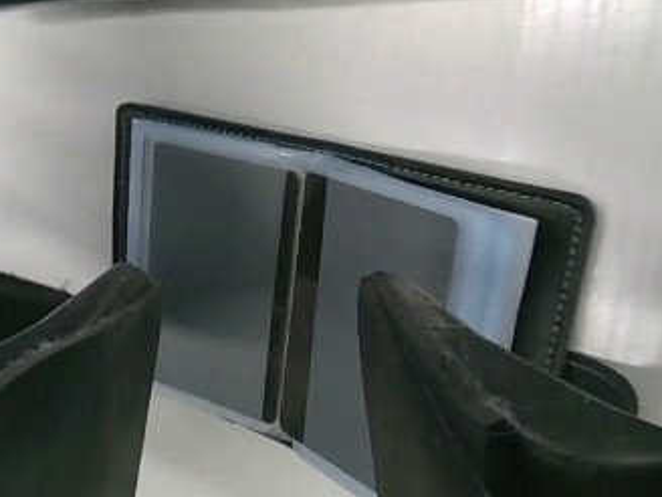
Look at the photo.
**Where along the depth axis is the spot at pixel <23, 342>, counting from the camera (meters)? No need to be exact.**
Estimated at 0.10m.

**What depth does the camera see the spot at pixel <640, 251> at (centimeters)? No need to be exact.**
Roughly 20cm from the viewpoint.

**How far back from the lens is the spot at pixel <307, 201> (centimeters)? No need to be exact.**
Somewhere near 24cm.

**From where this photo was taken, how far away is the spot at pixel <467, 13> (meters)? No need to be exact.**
Depth: 0.21m.

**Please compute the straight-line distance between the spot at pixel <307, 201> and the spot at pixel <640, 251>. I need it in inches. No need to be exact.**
Roughly 4in in a straight line.

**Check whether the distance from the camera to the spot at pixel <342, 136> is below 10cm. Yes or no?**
No

